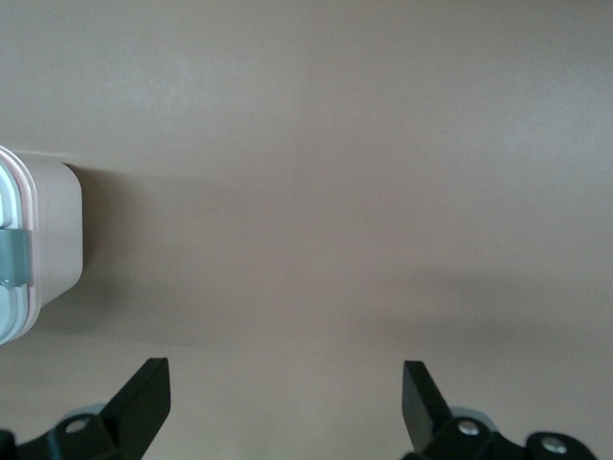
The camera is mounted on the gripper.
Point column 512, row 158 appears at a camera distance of 0.55 m.
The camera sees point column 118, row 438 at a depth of 0.12 m.
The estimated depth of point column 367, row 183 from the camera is 0.57 m.
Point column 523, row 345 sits 0.60 m from the camera.
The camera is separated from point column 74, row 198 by 0.55 m.
